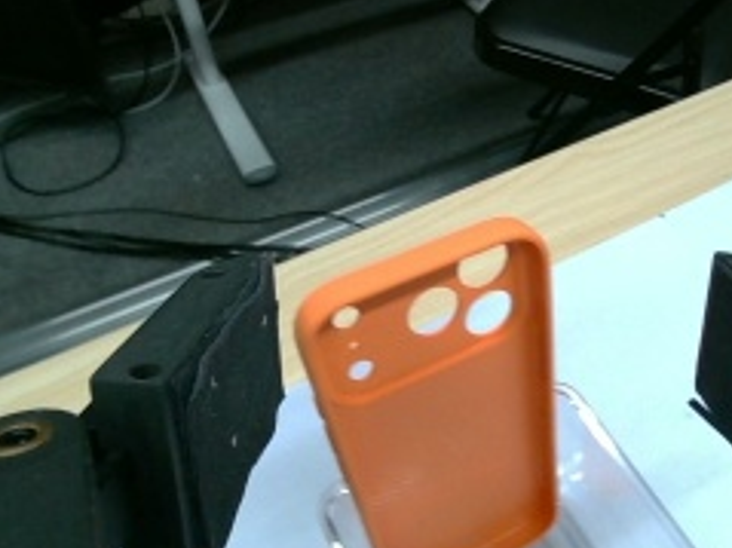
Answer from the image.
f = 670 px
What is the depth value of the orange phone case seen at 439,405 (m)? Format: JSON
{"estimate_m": 0.209}
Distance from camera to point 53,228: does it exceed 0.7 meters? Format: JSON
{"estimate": true}
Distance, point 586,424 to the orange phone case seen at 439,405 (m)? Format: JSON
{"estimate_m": 0.122}
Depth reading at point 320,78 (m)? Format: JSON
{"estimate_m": 1.643}
